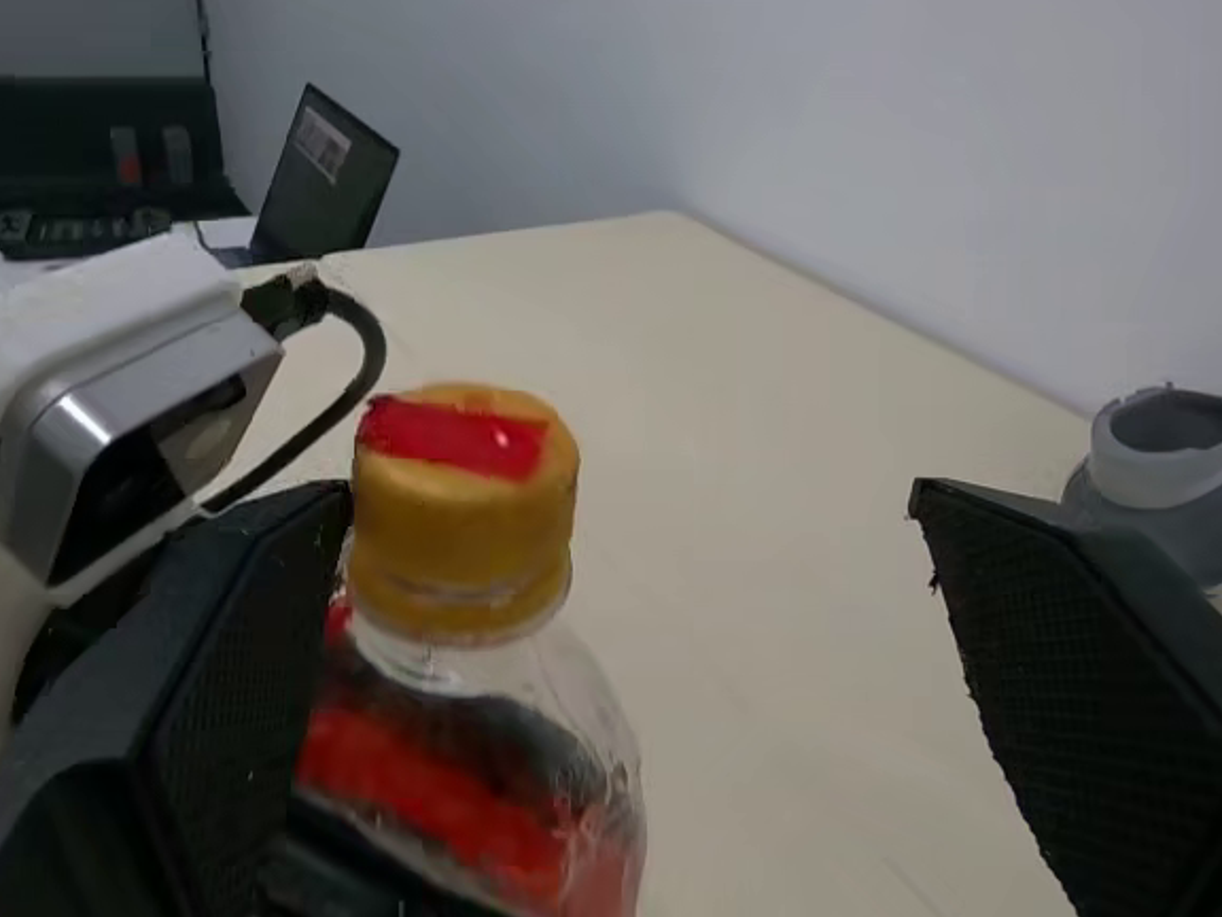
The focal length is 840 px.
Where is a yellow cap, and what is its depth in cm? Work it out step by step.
Pixel: (461, 542)
Edges: (451, 641), (472, 385)
Size in pixels = sqrt((472 - 451)^2 + (641 - 385)^2) = 257 px
Real size ≈ 3.4 cm
Depth = focal length * real size / size in pixels = 840 * 3.4 / 257 = 11.1 cm
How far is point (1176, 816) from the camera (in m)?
0.061
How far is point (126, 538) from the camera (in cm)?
14.2
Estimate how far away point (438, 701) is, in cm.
12.0
